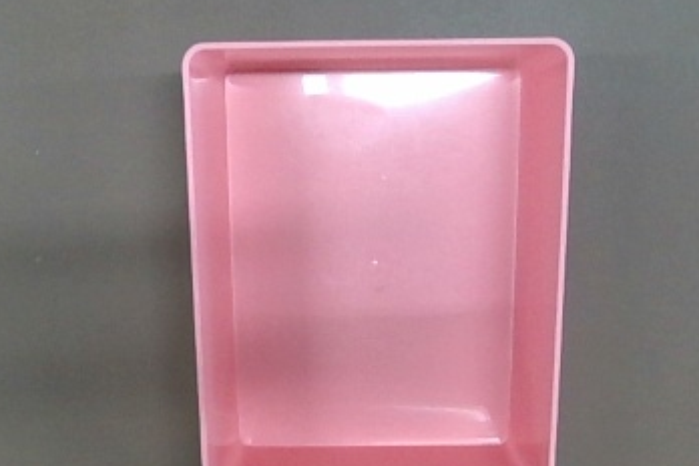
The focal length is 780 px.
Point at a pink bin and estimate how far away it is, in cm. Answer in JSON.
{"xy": [376, 179], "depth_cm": 58.7}
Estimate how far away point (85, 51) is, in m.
0.571
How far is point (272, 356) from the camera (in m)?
0.619
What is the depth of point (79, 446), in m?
0.638
